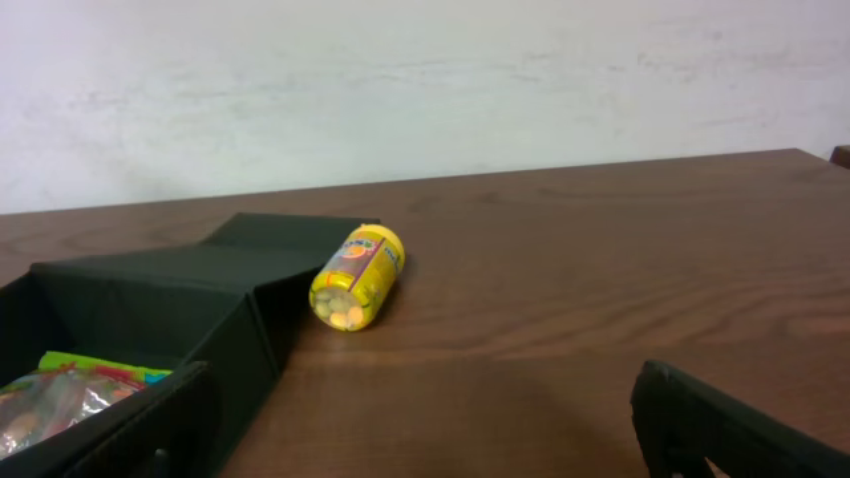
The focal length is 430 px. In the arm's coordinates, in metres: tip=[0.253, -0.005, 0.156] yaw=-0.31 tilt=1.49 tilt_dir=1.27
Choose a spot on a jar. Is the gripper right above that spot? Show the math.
Jar: at (357, 276)
Going straight down, the gripper lands: below the picture
Error right in the picture ≈ -0.061 m
Error up in the picture ≈ 0.208 m
Picture right, in the arm's axes = (cos(yaw), sin(yaw)) = (cos(-0.31), sin(-0.31)) = (0.952, -0.305)
Picture up, in the arm's axes = (-sin(yaw), cos(yaw)) = (0.305, 0.952)
Move = error right * picture right + error up * picture up = -0.061 * (0.952, -0.305) + 0.208 * (0.305, 0.952) = (0.005, 0.217) m
Goal = tip + move = (0.253, -0.005) + (0.005, 0.217) = (0.258, 0.212) m
Length of the move = sqrt(0.005^2 + 0.217^2) = 0.217 m
Lined up (within 0.02 m)? 0.217 >= 0.02, so no
